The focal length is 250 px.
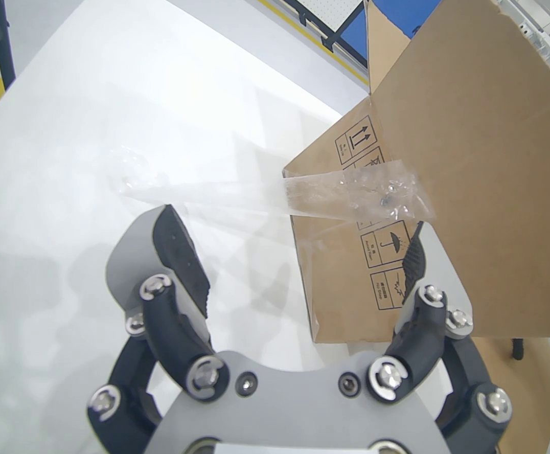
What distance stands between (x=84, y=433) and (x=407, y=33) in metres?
3.04

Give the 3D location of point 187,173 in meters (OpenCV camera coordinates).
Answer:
(-0.096, -0.059, 0.274)

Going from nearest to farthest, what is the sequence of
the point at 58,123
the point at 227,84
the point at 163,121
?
the point at 58,123 → the point at 163,121 → the point at 227,84

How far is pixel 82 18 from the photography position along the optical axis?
0.855ft

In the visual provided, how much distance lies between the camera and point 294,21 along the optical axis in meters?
1.89

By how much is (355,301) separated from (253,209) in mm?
158

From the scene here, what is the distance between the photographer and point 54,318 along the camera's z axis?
0.18 metres

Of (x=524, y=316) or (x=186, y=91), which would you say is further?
(x=186, y=91)

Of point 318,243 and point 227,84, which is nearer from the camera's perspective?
point 318,243

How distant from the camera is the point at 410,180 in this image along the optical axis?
6.97 inches

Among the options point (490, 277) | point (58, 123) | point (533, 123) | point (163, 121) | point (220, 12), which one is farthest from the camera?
point (220, 12)

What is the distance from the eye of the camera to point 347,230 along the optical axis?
246 millimetres

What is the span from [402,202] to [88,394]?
0.869 ft

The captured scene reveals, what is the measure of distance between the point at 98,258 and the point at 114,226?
1.15 inches

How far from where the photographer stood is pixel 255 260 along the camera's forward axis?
284 mm

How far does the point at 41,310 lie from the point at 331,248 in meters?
0.24

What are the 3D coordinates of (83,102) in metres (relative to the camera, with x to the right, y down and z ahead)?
(-0.187, -0.120, 0.236)

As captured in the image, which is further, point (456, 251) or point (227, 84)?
point (227, 84)

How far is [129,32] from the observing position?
28.9 centimetres

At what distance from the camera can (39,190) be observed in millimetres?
198

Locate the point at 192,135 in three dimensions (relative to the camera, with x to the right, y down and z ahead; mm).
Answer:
(-99, -110, 294)

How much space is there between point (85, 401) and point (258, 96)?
0.41 meters

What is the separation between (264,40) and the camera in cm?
158.5
